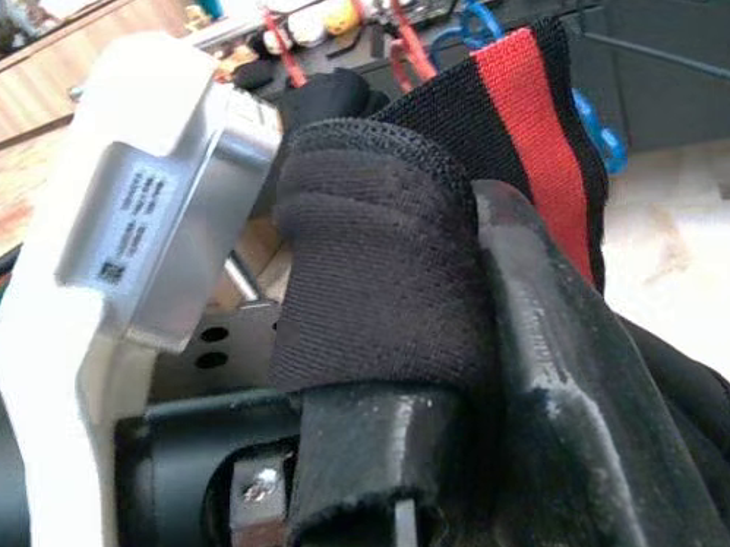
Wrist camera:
**Could you estimate how far pixel <87, 155> is from the camera (cm)? Use a full sentence.**
The depth of pixel <87, 155> is 8.8 cm.

**Give me the depth of pixel <316, 174>. Report lengths in cm. Use a full sentence.**
Pixel <316, 174> is at a depth of 6.8 cm.

**How far does pixel <487, 57> lie from the point of view of this shot (cm)? Use a full sentence.**
From the viewpoint of this photo, pixel <487, 57> is 10.0 cm away.

**Which is nearer in depth, pixel <386, 234> or pixel <173, 288>? Use a full sentence.**
Of pixel <386, 234> and pixel <173, 288>, nearest the camera position is pixel <386, 234>.

**Depth reading at pixel <179, 534> (cm)? Use a full sentence.**
From the lens, pixel <179, 534> is about 9.7 cm away.

**So how far away from us is pixel <556, 160> in this picture (cm)? Use a full sentence.**
Measured from the camera, pixel <556, 160> is 11.2 cm away.

**What's the 3D distance pixel <556, 160> to pixel <173, 288> (cm)? Use a full sentence.**
The actual distance between pixel <556, 160> and pixel <173, 288> is close to 7.4 cm.

